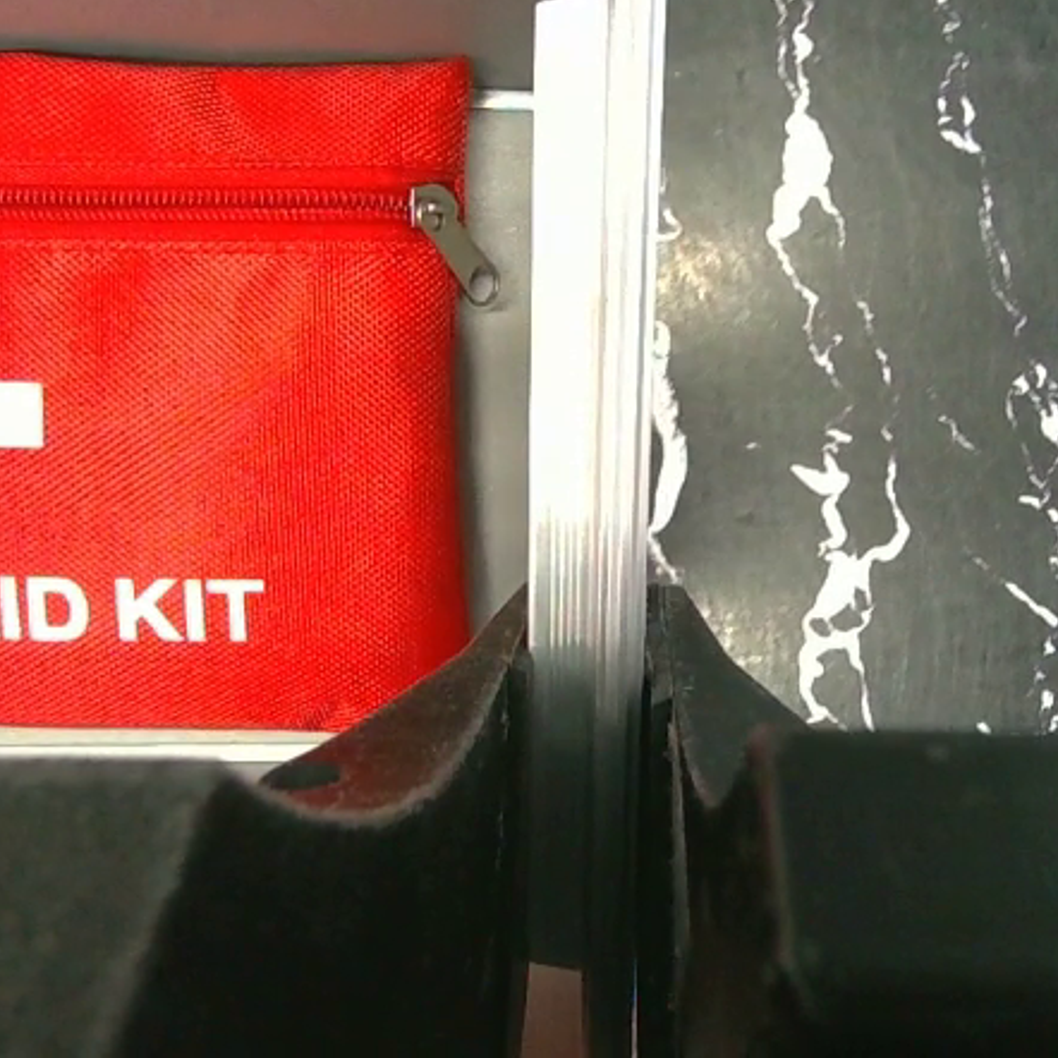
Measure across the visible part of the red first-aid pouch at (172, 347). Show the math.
Real size ≈ 13.0 cm
Opposite edges: (171, 726), (174, 68)
Apparent size = √((174 − 171)² + (726 − 68)²) = 658 px
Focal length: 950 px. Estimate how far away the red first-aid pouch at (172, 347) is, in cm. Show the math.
Distance from the camera = focal length × real size / apparent size = 950 × 13.0 / 658 = 18.8 cm
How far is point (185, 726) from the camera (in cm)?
19.6
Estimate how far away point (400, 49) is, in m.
0.178
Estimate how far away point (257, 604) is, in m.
0.190
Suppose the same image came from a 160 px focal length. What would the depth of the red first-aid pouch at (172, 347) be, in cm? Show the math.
Distance from the camera = focal length × real size / apparent size = 160 × 13.0 / 658 = 3.2 cm
